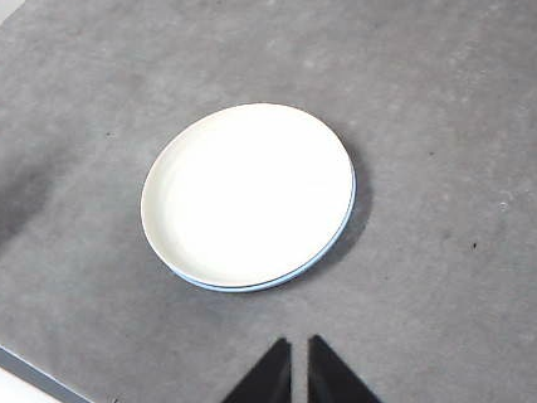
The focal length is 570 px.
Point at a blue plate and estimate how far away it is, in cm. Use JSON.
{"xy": [318, 256], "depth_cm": 48.5}
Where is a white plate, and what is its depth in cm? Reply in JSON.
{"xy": [248, 195], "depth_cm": 55.1}
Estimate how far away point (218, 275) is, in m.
0.505
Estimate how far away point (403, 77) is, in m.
0.602
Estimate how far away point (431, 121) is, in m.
0.560
